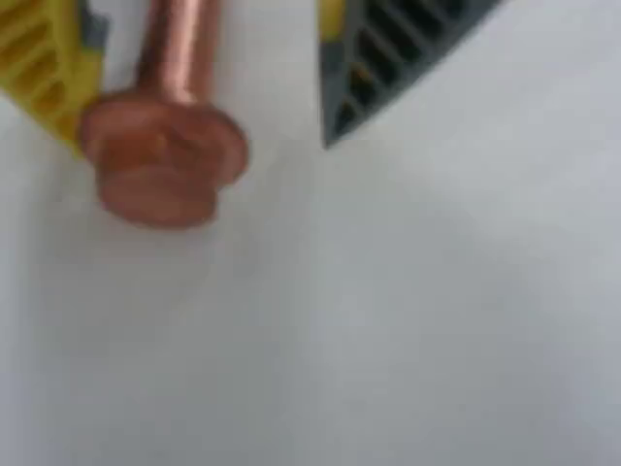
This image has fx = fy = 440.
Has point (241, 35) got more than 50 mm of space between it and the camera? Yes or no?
Yes
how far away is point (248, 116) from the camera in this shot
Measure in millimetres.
Approximately 134 mm
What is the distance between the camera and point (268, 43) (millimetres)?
Approximately 129 mm
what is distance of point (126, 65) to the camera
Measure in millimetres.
Approximately 133 mm
